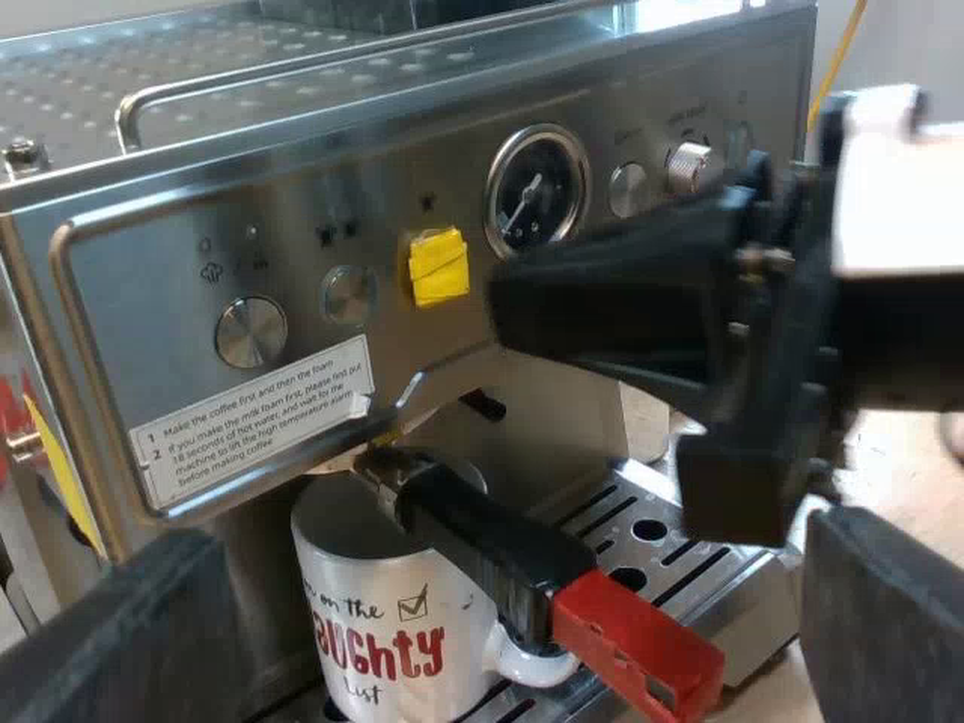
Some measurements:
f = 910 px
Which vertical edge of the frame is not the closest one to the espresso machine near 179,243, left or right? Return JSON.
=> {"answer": "right"}
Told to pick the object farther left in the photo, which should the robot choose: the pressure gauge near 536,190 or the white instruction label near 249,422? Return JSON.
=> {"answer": "the white instruction label"}
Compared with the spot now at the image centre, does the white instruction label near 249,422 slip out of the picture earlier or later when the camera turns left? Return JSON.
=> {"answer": "later"}
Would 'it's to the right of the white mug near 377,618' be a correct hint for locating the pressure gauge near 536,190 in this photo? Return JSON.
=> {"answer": "yes"}
